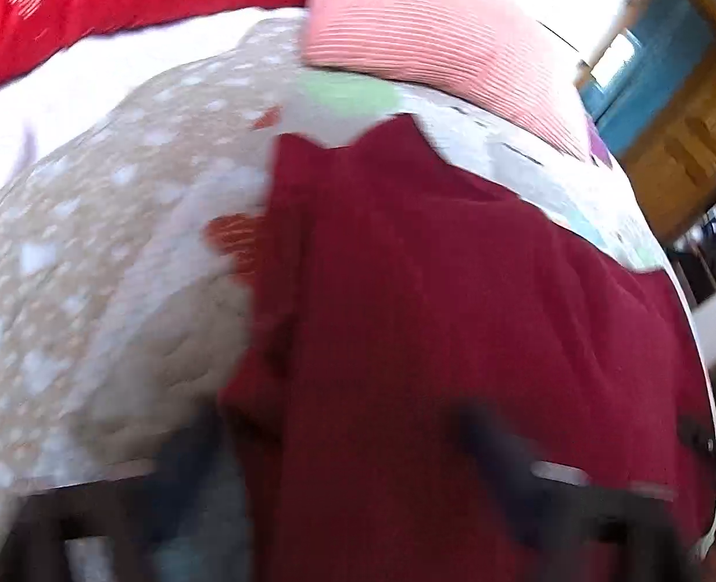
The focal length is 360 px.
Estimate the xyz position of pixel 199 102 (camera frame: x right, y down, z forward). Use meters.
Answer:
(-0.100, -0.124, 0.193)

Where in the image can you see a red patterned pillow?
(57, 2)

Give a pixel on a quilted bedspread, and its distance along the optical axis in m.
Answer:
[57, 281], 0.100 m

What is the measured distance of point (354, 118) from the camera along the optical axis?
0.238m

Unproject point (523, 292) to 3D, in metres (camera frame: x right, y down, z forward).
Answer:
(0.074, 0.000, 0.148)

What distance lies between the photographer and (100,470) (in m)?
0.078

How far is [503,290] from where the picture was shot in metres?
0.142

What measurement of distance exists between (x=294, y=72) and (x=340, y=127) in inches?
3.28

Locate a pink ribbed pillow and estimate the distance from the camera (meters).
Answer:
[435, 36], 0.264 meters

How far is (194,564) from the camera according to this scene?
0.075 metres

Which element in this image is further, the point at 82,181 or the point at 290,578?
the point at 82,181

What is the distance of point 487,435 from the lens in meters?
0.083

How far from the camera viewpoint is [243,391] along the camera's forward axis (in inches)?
4.09

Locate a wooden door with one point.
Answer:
(697,124)

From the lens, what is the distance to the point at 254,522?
0.089 m

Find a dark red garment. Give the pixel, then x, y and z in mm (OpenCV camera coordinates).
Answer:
(435, 310), at (27, 7, 124)

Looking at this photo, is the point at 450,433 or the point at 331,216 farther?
the point at 331,216

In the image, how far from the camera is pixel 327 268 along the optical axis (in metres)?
0.121

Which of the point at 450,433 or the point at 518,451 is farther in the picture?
the point at 450,433

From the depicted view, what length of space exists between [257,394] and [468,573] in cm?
8.7

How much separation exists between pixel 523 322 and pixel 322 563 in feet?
0.385

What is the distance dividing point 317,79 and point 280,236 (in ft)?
0.628
